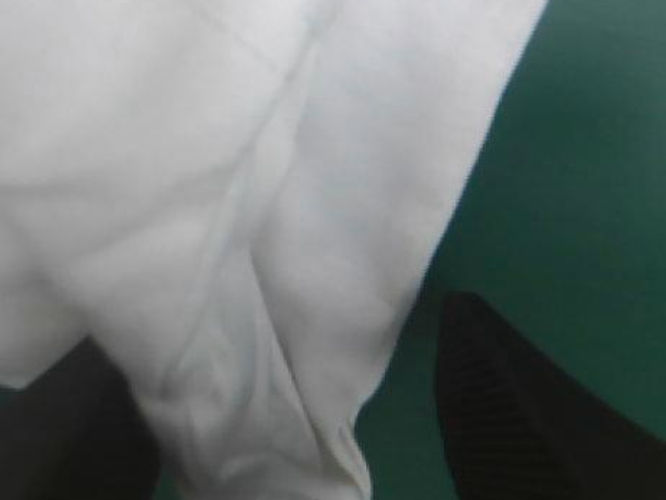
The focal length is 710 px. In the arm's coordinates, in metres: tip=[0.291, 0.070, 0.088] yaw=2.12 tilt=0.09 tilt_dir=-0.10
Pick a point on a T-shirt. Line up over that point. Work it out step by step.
T-shirt: at (273, 448)
Where the gripper would land: (307, 330)
Gap right in the image: about -0.006 m
Gap up in the image: about -0.020 m
Image right, in the arm's axes = (cos(yaw), sin(yaw)) = (cos(2.12), sin(2.12)) = (-0.522, 0.853)
Image up, in the arm's axes = (-sin(yaw), cos(yaw)) = (-0.853, -0.522)
Move = gap right * image right + gap up * image up = -0.006 * (-0.522, 0.853) + (-0.020) * (-0.853, -0.522) = (0.020, 0.005) m
New position = tip + move = (0.291, 0.070) + (0.020, 0.005) = (0.311, 0.075) m
Distance to move = sqrt(0.020^2 + 0.005^2) = 0.021 m
Lined up before moving (within 0.02 m)? 0.021 >= 0.02, so no
